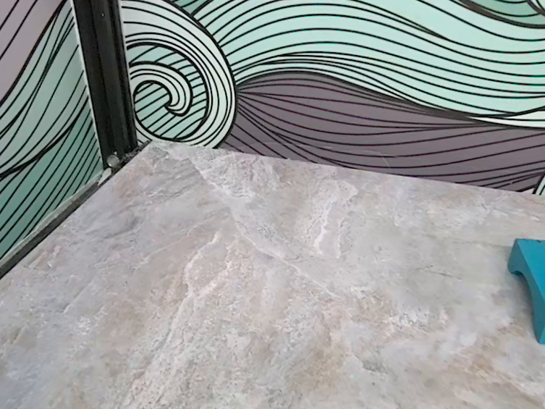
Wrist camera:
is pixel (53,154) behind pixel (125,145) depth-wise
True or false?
false
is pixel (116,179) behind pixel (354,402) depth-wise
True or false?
true
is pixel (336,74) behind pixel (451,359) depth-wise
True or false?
true
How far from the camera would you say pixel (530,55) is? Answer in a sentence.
Pixel (530,55) sits about 42.1 cm away.
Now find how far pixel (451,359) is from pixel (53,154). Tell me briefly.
Around 37.7 cm, point to point.
